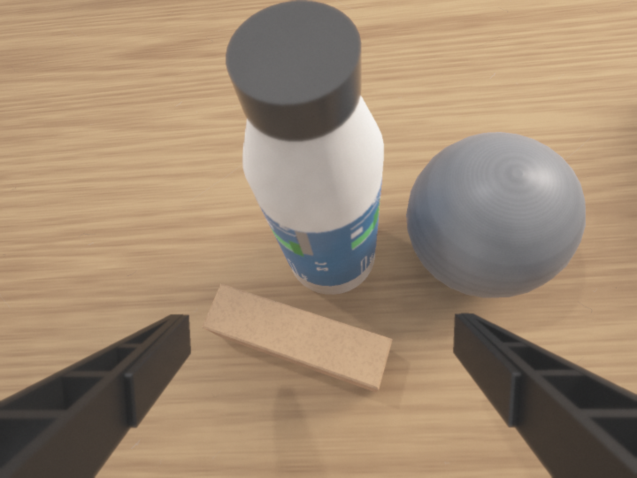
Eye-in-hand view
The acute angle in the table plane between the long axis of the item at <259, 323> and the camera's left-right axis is 19 degrees.
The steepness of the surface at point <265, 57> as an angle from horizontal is 0 degrees.
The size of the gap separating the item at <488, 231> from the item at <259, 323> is 3.1 centimetres.
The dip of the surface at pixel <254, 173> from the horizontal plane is 71 degrees.
